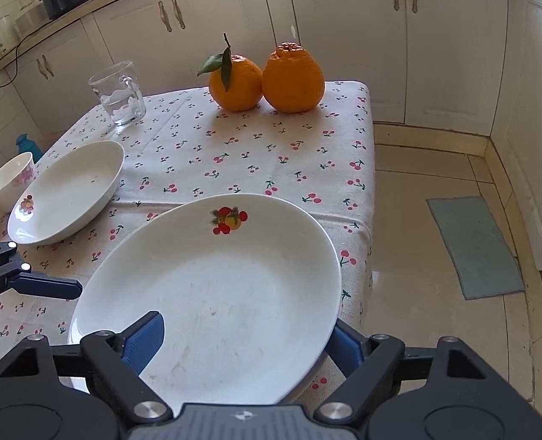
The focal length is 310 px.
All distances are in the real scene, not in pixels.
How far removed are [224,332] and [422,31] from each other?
3.619ft

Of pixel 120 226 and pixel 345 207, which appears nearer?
pixel 345 207

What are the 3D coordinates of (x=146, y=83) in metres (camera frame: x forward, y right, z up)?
(1.245, -0.544, 0.625)

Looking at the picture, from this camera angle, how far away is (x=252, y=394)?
0.419ft

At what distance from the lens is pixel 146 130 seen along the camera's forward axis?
43.8cm

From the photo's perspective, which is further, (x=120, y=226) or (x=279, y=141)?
(x=279, y=141)

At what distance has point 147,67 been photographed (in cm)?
118.0

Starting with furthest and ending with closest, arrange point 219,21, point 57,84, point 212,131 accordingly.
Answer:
point 57,84 → point 219,21 → point 212,131

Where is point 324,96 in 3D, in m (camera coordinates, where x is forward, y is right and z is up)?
(0.418, 0.078, 0.174)

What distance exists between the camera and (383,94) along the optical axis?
1057 mm

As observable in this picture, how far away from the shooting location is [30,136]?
1510mm

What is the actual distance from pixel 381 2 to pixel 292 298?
1.048 m

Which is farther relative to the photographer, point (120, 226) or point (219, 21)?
point (219, 21)

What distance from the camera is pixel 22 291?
173 millimetres

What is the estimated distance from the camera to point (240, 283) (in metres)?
0.191

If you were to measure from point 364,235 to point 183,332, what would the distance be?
160mm

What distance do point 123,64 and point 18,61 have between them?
150.5 cm

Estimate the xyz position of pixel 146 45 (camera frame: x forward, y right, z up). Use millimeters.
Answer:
(1097, -498, 740)

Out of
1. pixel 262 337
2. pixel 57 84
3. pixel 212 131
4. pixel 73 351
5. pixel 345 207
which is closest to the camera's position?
pixel 73 351

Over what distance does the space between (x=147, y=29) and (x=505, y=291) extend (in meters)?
1.543

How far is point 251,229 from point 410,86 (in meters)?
1.072

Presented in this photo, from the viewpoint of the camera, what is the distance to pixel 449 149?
3.682ft

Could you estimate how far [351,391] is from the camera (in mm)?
62
